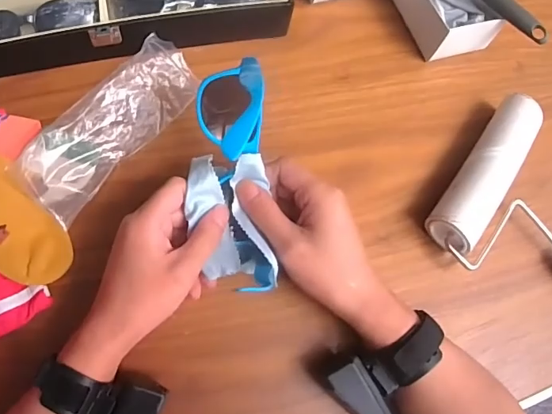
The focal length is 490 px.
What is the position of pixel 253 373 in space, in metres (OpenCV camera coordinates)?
(-0.013, 0.132, 0.373)

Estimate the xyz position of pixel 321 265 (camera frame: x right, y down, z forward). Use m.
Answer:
(0.032, 0.040, 0.333)

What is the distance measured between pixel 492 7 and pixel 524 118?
0.369 feet

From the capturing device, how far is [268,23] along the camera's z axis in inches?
16.64

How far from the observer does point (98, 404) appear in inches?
12.22

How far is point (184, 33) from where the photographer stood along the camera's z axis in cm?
40.9

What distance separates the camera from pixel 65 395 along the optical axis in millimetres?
295

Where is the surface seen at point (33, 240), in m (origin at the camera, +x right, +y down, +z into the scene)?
(-0.190, 0.030, 0.354)

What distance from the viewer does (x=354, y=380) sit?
34.4cm

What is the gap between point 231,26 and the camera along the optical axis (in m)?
0.416

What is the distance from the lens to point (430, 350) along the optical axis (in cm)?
33.5

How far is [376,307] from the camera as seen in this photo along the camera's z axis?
0.338 metres

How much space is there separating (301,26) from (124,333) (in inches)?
13.19

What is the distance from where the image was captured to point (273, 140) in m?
0.423
